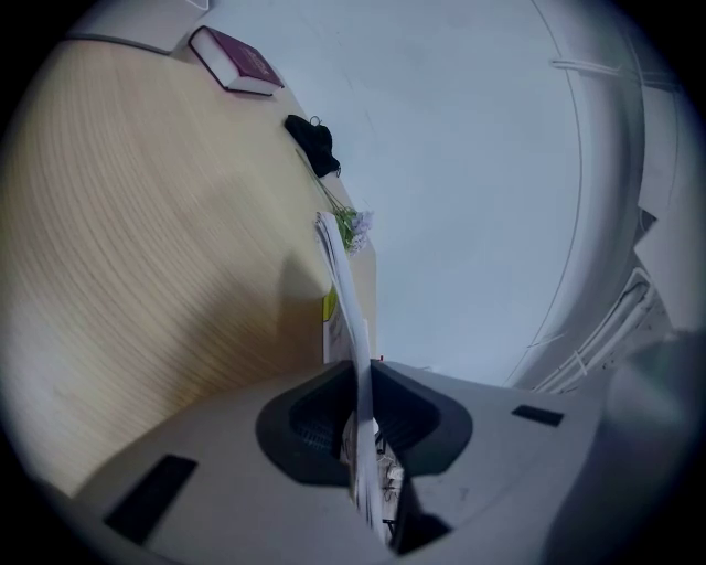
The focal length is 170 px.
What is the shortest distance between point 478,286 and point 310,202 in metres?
1.073

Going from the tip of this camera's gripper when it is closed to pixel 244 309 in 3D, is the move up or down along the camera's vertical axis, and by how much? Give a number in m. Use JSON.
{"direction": "up", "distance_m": 0.025}

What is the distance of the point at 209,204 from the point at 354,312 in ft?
0.587

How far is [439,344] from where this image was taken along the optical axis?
134.2 cm

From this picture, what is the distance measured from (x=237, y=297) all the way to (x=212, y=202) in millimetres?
104

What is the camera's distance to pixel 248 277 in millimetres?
161

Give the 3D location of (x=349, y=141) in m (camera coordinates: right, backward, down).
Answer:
(-0.023, -0.552, -0.553)

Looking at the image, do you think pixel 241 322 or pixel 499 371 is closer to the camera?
pixel 241 322

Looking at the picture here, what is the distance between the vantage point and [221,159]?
0.145 meters

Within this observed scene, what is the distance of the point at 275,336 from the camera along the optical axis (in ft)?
0.560

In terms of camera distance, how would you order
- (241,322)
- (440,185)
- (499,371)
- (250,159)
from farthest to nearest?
(499,371), (440,185), (250,159), (241,322)

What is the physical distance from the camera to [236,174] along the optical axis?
16.7 centimetres

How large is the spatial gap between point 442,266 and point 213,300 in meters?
0.967

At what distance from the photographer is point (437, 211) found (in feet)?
2.260

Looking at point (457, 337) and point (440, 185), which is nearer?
point (440, 185)

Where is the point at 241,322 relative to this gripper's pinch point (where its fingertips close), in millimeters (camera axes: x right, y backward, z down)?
(-116, -28, -13)

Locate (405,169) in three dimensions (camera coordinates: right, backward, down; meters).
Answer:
(0.209, -0.598, -0.459)

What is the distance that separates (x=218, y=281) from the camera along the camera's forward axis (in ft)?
0.419

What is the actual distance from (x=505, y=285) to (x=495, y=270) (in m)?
0.184

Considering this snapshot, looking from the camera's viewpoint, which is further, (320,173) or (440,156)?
(440,156)

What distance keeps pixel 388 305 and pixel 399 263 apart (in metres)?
0.328

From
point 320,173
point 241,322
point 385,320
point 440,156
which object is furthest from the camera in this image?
point 385,320

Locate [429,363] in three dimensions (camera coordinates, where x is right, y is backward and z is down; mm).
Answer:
(799, -1586, 891)

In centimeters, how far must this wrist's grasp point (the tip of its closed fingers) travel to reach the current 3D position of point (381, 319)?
111.2

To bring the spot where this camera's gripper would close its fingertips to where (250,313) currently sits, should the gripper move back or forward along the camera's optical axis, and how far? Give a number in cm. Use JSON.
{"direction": "forward", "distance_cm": 4.1}

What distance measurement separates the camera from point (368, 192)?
0.676 m

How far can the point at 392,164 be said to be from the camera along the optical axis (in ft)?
1.952
